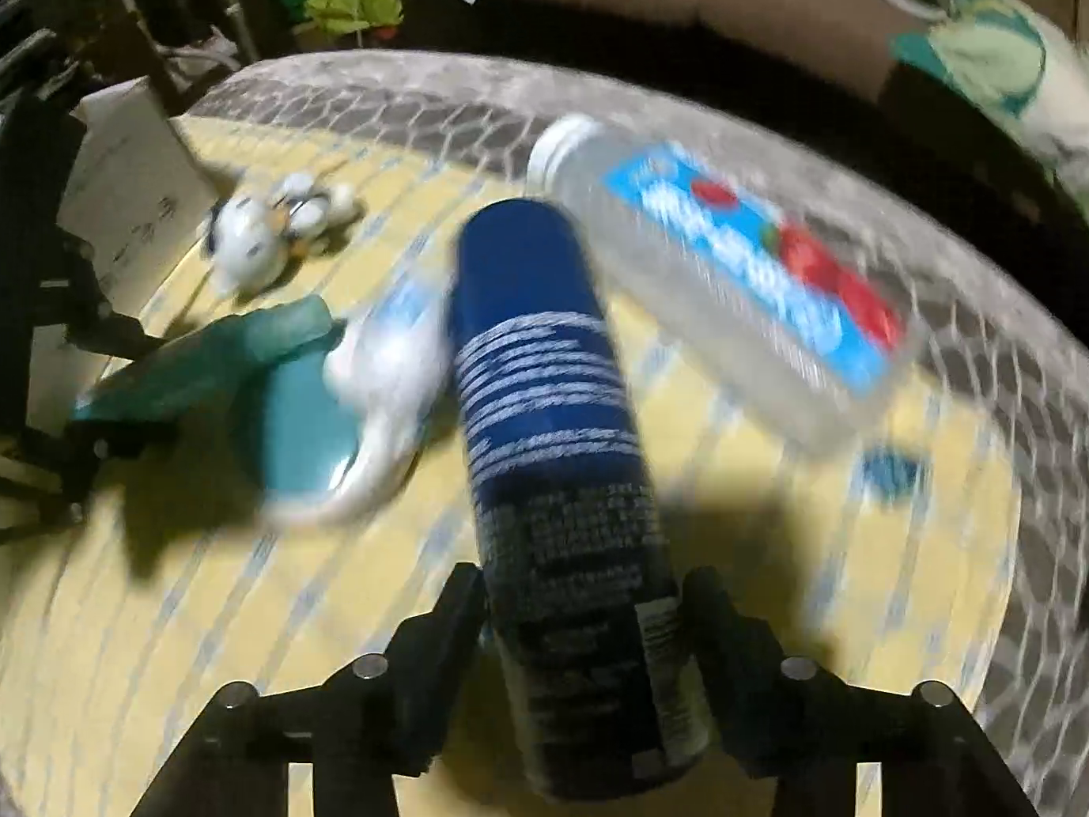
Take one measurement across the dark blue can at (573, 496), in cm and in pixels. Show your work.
Real size ≈ 4.2 cm
Endpoints: (475, 521), (649, 477)
Apparent size = √((649 − 475)² + (521 − 477)²) = 179 px
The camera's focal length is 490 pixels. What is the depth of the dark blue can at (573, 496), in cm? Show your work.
Distance from the camera = focal length × real size ÷ apparent size = 490 × 4.2 ÷ 179 = 11.5 cm
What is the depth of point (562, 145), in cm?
15.9
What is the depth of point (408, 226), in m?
0.20
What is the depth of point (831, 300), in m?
0.13
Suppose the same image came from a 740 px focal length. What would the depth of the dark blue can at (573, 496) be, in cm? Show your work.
Distance from the camera = focal length × real size ÷ apparent size = 740 × 4.2 ÷ 179 = 17.4 cm
